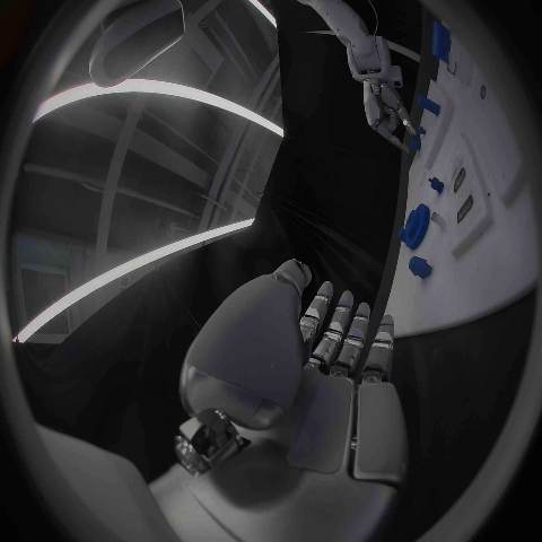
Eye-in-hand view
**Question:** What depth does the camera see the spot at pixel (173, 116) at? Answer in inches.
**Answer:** 50.4 inches

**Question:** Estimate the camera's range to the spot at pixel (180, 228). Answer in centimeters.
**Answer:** 210.8 centimeters

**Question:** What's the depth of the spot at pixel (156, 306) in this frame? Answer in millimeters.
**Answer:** 592 millimeters

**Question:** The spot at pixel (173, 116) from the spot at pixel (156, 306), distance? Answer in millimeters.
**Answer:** 1901 millimeters

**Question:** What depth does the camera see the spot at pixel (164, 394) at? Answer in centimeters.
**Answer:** 43.7 centimeters

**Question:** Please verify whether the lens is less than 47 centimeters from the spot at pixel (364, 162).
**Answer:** Nope

